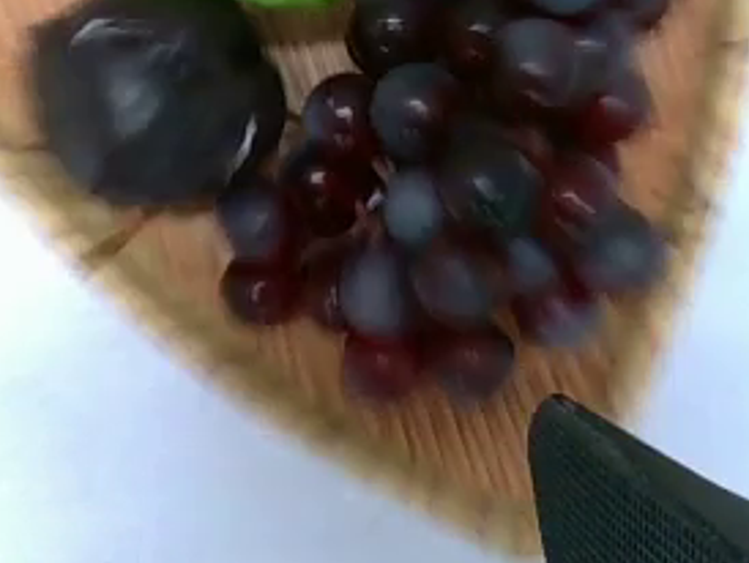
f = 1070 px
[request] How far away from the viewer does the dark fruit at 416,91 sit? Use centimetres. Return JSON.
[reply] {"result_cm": 25.6}
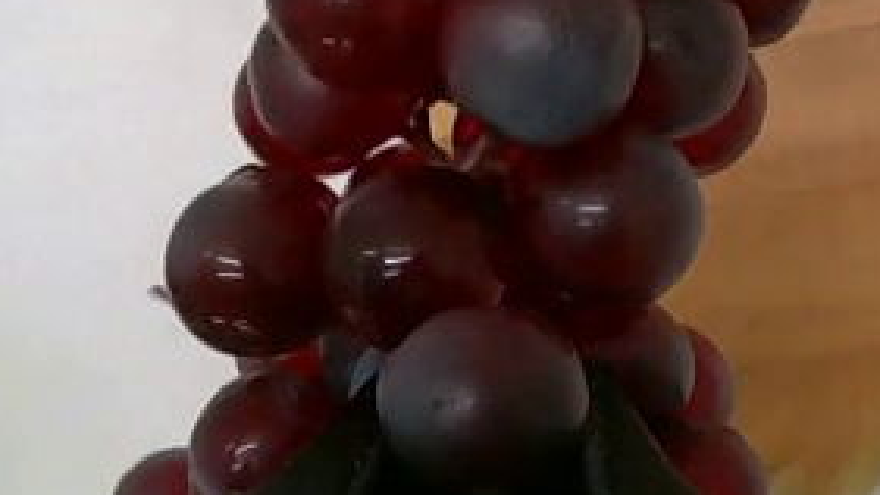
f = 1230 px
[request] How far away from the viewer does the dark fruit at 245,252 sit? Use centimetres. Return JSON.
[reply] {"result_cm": 13.7}
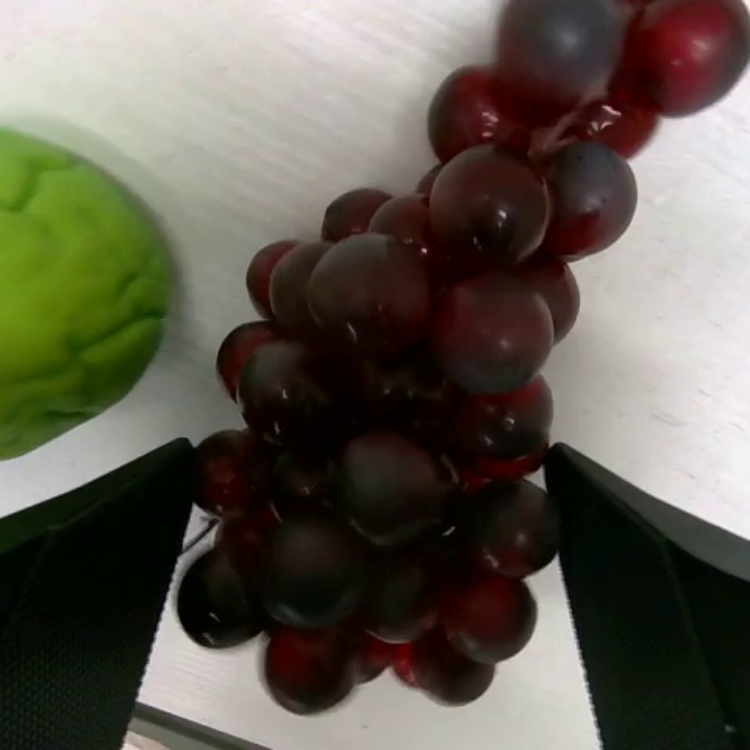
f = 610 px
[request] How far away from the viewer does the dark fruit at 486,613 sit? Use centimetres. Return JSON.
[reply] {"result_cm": 11.3}
